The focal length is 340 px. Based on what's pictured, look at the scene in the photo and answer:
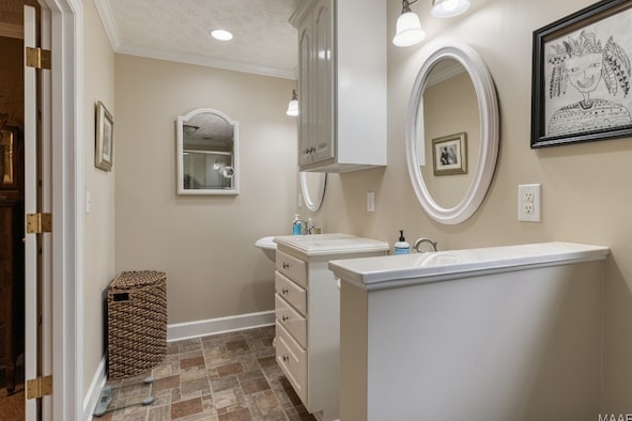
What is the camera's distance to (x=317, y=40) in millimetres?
2066

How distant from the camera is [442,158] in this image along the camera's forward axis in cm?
160

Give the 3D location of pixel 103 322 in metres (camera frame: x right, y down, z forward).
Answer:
(-1.45, 0.76, 2.36)

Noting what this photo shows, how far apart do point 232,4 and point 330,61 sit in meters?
0.86

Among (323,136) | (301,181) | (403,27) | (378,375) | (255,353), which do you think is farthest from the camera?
(301,181)

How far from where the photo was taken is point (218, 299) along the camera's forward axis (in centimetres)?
317

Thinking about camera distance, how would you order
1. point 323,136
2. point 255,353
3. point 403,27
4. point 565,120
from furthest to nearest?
point 255,353, point 323,136, point 403,27, point 565,120

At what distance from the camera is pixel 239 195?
3.21 meters

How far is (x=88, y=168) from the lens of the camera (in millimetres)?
1920

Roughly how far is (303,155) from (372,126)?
546 mm

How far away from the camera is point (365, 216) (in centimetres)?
224

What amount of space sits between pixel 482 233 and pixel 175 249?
2535 mm

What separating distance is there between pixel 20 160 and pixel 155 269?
1.23 meters

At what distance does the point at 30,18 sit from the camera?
1.57 m

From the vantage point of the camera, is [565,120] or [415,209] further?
[415,209]

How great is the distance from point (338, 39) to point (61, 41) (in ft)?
4.42

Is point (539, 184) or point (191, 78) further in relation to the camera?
point (191, 78)

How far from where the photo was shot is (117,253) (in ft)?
9.28

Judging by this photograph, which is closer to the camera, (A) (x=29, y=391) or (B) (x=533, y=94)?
(B) (x=533, y=94)

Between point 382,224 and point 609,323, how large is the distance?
3.83 ft

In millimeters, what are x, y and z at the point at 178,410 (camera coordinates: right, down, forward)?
(-797, 1162, 1999)

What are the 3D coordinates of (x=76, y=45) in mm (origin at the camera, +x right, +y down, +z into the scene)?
(-1150, -795, 1639)

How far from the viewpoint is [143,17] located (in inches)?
93.6
